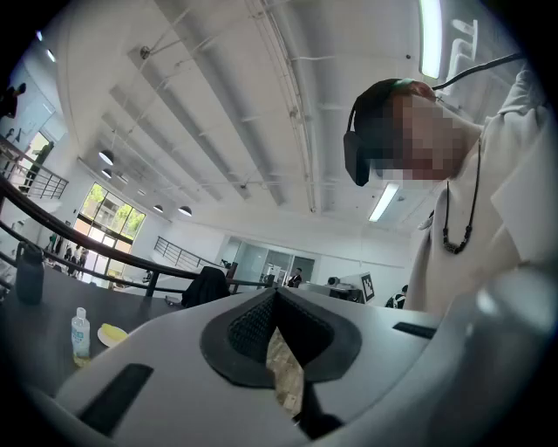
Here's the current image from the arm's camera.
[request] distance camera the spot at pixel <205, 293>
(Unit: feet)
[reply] 3.2 feet.
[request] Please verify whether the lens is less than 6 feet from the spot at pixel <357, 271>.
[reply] No.
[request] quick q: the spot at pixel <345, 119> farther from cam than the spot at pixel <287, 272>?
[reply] No.
